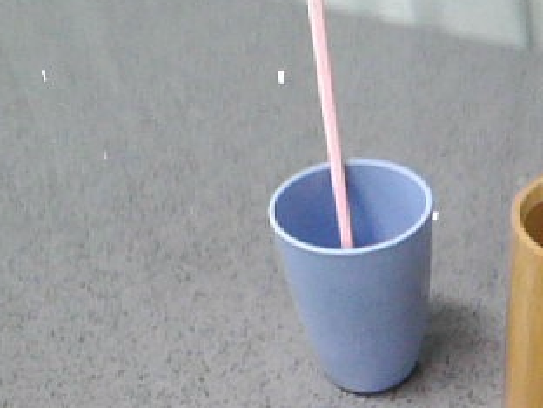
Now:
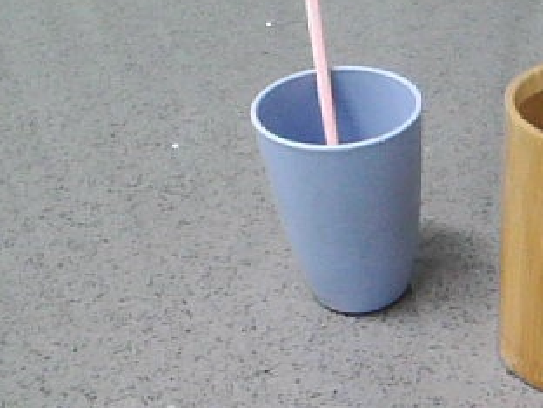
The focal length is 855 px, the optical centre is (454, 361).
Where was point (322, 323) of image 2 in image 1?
[334, 402]
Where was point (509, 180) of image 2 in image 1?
[514, 287]
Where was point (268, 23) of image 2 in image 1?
[280, 77]
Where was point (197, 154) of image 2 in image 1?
[212, 220]
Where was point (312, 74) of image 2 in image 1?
[326, 169]
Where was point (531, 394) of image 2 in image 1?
out of view
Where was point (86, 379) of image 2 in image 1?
out of view
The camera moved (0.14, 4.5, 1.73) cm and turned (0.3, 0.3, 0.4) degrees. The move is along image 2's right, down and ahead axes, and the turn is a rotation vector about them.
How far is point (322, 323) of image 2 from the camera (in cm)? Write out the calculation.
In image 1: (334, 402)
Lens distortion: small
Without the rotation = (334, 402) rotated by (-0.3, -0.3, -0.4) degrees = (330, 407)
Disparity in y = 407 - 323 = 84 px
Pixels from centre = 407 - 361 = 46 px
Depth = (focal length * move down - pixels from centre * move ahead) / disparity = (855 * 4.5 - 46 * 1.73) / 84 = (3847.5 - 79.58) / 84 = 3767.92 / 84 = 44.9 cm
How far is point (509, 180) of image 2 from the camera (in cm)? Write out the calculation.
In image 1: (514, 287)
Lens distortion: small
Without the rotation = (514, 287) rotated by (-0.3, -0.3, -0.4) degrees = (509, 291)
Disparity in y = 291 - 180 = 111 px
Pixels from centre = 291 - 361 = -70 px
Depth = (focal length * move down - pixels from centre * move ahead) / disparity = (855 * 4.5 - (-70) * 1.73) / 111 = (3847.5 - (-121.1)) / 111 = 3968.6 / 111 = 35.8 cm
